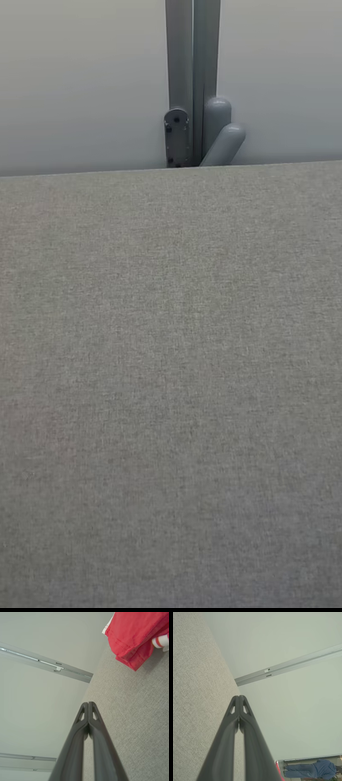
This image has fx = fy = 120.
(1) distance point (327, 628) and point (173, 667)
In m, please. Just the number.
Solution: 0.72
(2) distance camera point (327, 628)
In m, please. Just the number.
Solution: 0.60
(3) How far apart, point to point, are point (200, 642) and point (179, 762)? In m, please. Just the number.
Solution: 0.25
(4) What's the range from the camera to point (179, 762)? In m, please. Just the number.
Solution: 0.14
(5) Determine the distance from point (215, 722) to point (191, 697). In m, please. Just the number.
Solution: 0.08
(6) Is it point (200, 642) or point (173, 667) that's farther from the camera?
Solution: point (200, 642)
(7) Give the depth of point (215, 722) relative to the camera. In m, please. Just the number.
Solution: 0.24
(8) Work out how far point (303, 719) is from the camera's viewpoint. In m, please. Just the number.
Solution: 0.96
